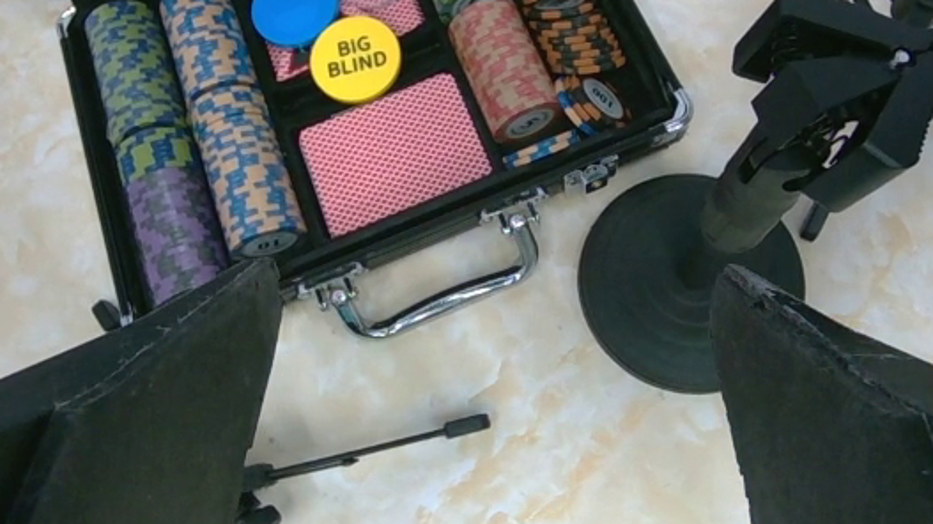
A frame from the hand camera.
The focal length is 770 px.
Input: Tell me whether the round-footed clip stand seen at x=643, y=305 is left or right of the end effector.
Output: Right.
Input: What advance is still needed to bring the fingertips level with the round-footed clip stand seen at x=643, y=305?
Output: Roughly 0.114 meters.
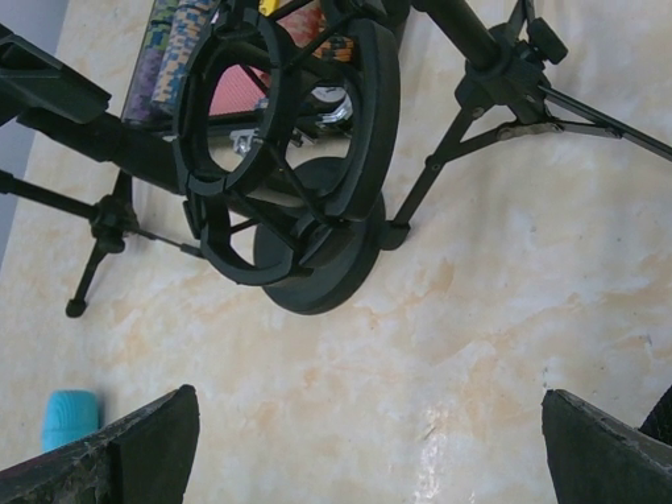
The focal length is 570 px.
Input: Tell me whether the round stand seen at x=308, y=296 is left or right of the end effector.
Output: Left.
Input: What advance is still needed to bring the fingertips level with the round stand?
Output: Roughly 0.177 meters.
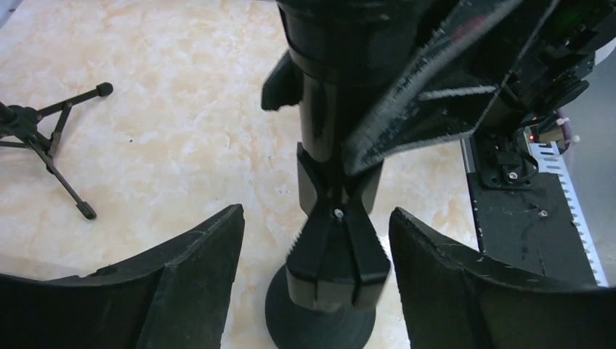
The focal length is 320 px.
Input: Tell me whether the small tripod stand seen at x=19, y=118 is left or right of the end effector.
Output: Left.
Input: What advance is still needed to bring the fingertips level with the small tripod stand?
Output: Roughly 0.175 meters.
